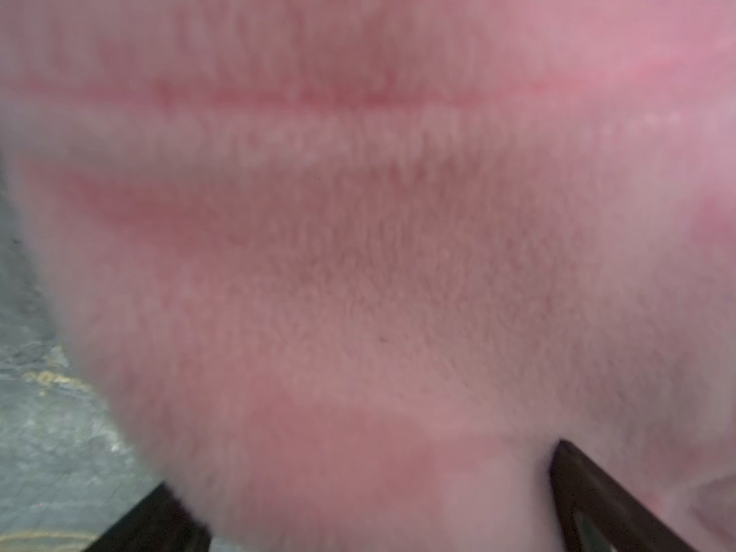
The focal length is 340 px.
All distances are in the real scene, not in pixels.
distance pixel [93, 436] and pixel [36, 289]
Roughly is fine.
0.04 m
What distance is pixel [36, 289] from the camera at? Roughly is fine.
0.11 m
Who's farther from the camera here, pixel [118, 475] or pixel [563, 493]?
Pixel [118, 475]
